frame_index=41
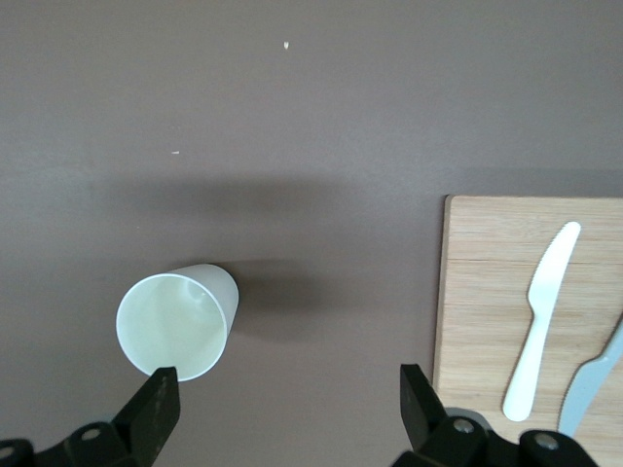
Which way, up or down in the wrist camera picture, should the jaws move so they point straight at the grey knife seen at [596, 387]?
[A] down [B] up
[A] down
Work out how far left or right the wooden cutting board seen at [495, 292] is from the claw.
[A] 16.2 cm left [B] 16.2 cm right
[B] 16.2 cm right
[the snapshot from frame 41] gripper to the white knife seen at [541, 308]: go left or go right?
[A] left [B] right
[B] right
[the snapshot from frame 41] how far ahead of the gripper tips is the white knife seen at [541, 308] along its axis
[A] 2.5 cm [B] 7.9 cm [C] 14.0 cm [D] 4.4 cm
[C] 14.0 cm
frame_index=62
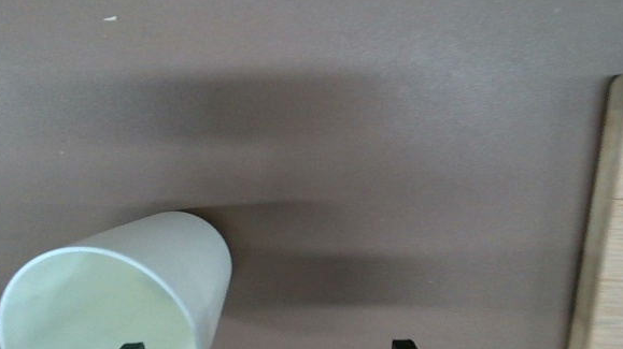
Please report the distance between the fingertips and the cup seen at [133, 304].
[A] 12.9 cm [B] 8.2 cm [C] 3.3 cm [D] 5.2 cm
[B] 8.2 cm
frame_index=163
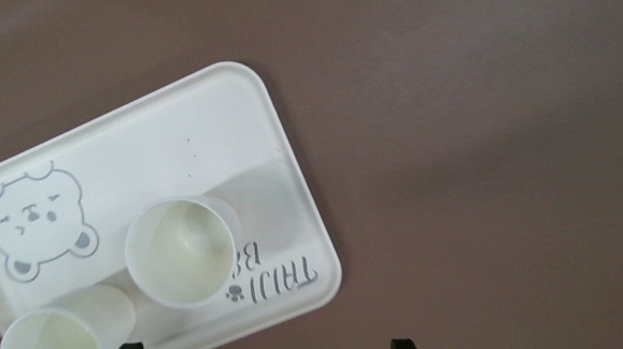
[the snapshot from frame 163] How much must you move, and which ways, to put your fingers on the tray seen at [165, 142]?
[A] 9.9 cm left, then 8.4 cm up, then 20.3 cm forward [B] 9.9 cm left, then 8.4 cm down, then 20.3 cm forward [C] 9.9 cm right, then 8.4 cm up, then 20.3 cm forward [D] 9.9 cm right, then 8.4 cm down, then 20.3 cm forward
[A] 9.9 cm left, then 8.4 cm up, then 20.3 cm forward
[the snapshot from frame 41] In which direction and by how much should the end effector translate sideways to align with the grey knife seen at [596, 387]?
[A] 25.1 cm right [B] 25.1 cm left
[A] 25.1 cm right
